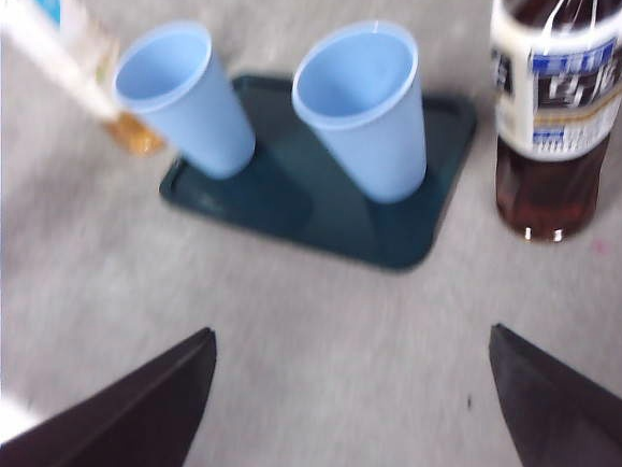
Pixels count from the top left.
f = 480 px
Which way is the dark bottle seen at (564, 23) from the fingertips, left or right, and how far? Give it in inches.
Right by 3 inches

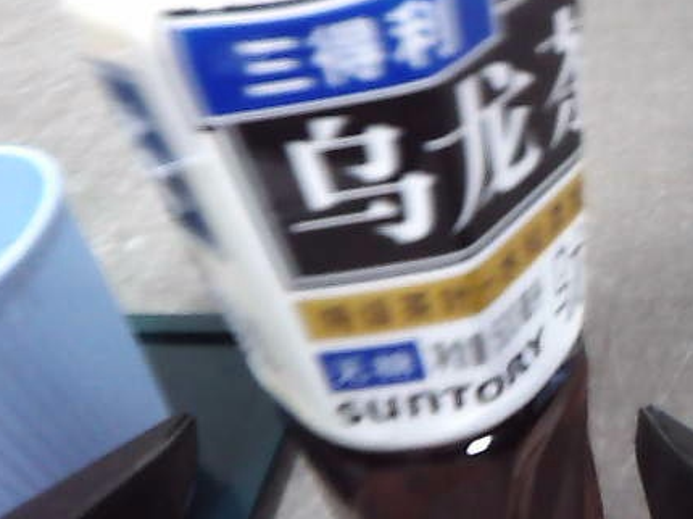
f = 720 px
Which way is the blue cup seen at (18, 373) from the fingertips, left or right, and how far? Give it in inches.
Left by 3 inches

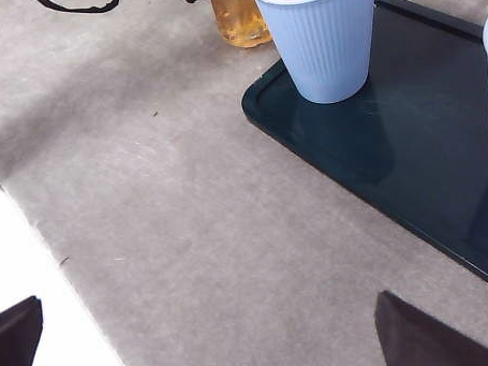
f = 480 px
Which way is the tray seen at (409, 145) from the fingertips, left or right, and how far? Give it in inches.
Right by 5 inches

